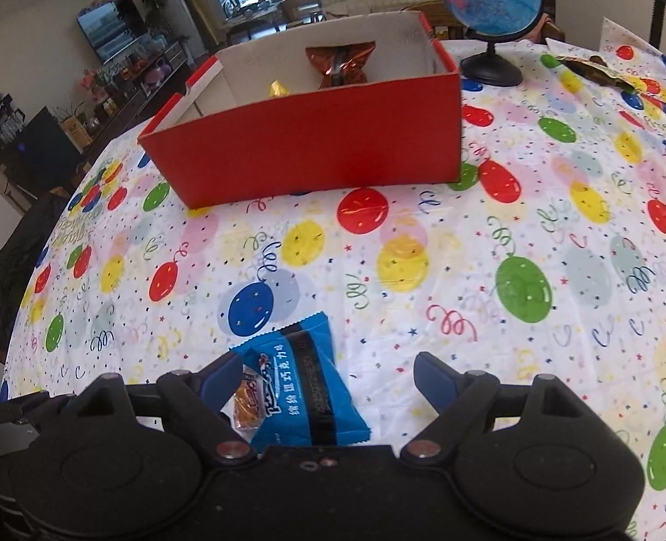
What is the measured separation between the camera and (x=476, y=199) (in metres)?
0.250

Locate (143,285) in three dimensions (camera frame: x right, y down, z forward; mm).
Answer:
(-195, 14, 292)

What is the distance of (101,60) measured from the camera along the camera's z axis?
2.214m

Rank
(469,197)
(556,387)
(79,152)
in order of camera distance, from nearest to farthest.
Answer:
1. (556,387)
2. (469,197)
3. (79,152)

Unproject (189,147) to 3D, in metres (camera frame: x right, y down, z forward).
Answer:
(-0.127, -0.110, 0.252)

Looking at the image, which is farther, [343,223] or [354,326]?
[343,223]

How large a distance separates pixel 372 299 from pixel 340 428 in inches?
3.67

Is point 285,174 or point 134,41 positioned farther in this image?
point 134,41

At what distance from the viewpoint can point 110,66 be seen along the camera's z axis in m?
2.335

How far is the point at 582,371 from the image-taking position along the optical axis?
6.27 inches

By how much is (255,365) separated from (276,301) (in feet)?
0.208

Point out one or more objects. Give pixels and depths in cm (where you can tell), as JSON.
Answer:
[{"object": "dark brown packet", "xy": [597, 70]}, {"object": "small orange candy packet", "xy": [246, 411], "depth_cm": 18.5}, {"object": "shiny brown wrapped snack", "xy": [341, 66], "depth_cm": 32.8}, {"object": "globe", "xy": [492, 11]}, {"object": "blue snack packet", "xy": [302, 384], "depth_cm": 17.2}]

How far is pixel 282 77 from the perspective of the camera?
1.275 ft

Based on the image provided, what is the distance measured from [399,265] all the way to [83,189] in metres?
0.622

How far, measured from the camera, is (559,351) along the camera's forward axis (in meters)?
0.171

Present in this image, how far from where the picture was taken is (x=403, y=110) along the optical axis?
20.8 cm

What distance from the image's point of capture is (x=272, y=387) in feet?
0.559

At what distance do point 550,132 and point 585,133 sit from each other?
0.056 metres
